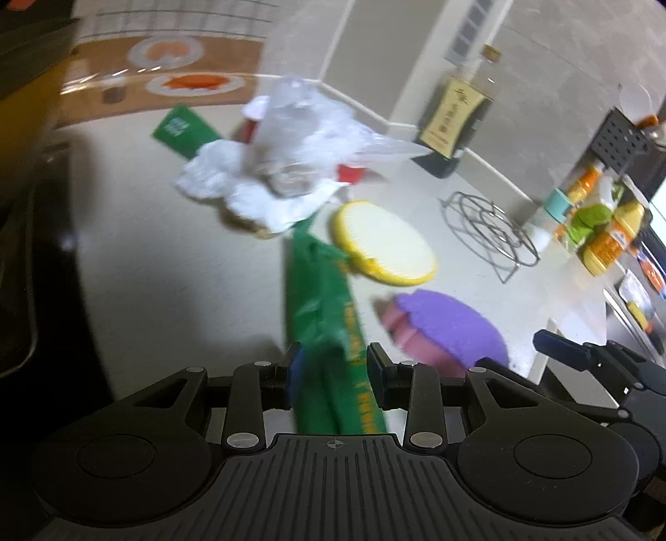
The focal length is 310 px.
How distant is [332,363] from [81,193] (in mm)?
277

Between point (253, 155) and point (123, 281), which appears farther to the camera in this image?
point (253, 155)

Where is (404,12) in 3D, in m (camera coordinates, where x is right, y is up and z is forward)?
(0.118, 0.438, 0.370)

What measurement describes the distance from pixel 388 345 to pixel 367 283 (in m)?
0.063

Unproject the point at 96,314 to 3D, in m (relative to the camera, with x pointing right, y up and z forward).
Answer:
(-0.156, -0.026, 0.160)

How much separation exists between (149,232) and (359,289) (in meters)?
0.185

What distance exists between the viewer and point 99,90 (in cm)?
27.7

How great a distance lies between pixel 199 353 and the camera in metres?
0.175

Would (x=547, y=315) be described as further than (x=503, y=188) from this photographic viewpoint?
No

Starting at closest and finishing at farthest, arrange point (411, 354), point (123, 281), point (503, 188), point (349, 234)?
point (123, 281) → point (411, 354) → point (349, 234) → point (503, 188)

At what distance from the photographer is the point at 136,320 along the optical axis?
171mm

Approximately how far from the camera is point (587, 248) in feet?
1.951

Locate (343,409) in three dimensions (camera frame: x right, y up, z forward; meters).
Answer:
(0.005, -0.074, 0.161)

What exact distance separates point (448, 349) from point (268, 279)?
0.472ft

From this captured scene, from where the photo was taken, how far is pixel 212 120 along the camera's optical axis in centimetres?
39.5

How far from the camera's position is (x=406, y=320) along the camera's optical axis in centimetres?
22.1

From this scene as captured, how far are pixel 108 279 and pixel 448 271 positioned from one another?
1.074 ft

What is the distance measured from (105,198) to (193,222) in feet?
0.318

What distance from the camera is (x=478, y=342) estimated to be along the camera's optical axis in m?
0.223

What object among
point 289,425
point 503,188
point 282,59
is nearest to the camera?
point 289,425

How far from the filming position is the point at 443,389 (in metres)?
0.094

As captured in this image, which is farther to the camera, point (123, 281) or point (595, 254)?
point (595, 254)

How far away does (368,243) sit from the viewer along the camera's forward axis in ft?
0.922
